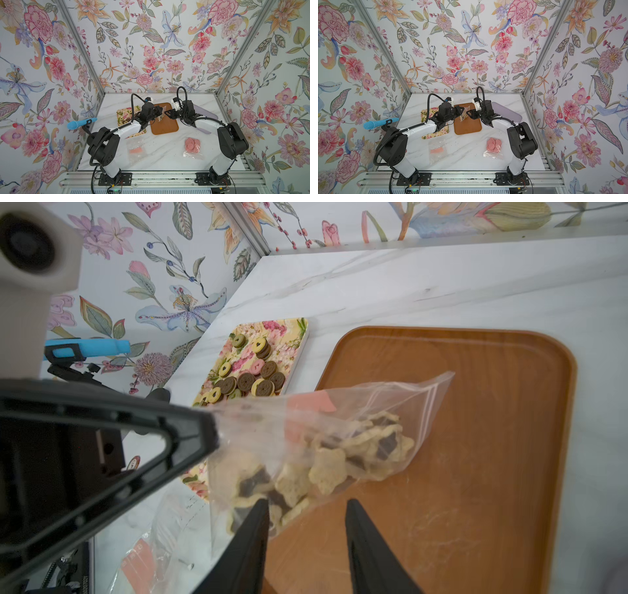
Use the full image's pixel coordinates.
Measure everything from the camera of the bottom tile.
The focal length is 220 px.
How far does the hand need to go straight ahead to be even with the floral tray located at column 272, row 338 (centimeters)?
34.7 cm
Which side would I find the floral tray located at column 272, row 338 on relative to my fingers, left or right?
left
